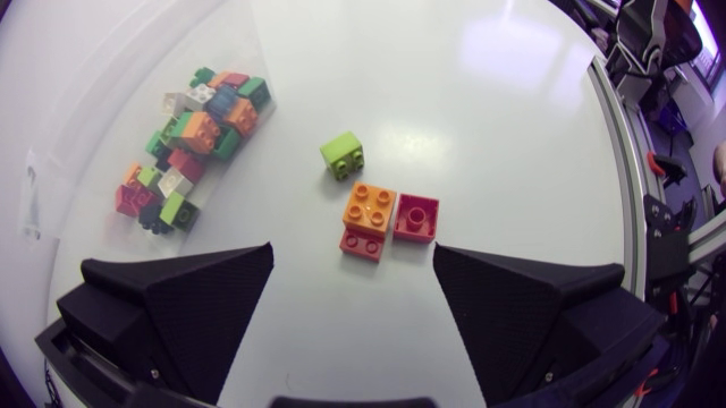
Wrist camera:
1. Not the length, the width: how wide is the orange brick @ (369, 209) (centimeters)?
3.1
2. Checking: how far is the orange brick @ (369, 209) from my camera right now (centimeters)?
18.0
